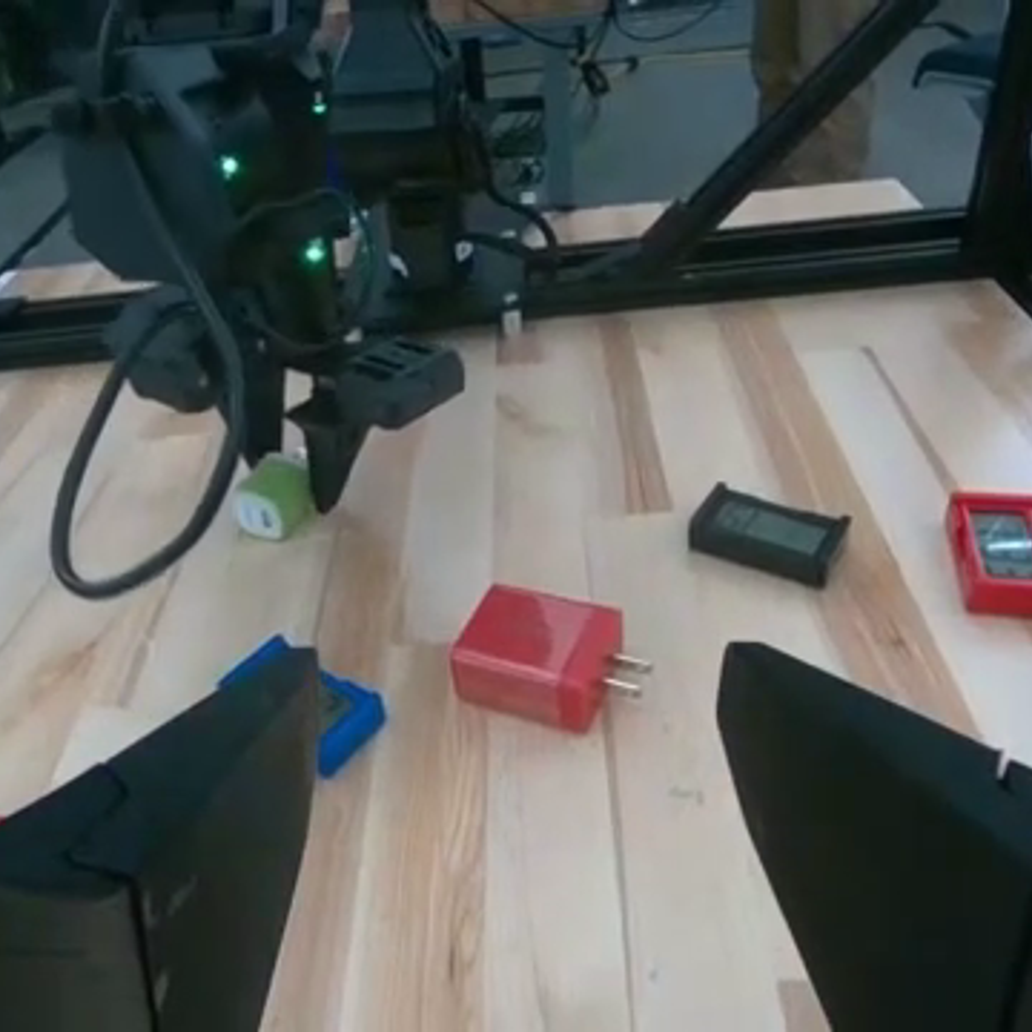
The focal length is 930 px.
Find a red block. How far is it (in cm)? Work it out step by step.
Position in the image: (534, 649)
Opposite edges: (462, 632), (608, 674)
Span in the image = √((608 - 462)² + (674 - 632)²) = 152 px
Real span ≈ 6.0 cm
Distance = focal length × real span / span in the image = 930 × 6.0 / 152 = 36.7 cm
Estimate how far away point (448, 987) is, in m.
0.293
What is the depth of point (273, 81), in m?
0.345
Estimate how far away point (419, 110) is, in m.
0.530
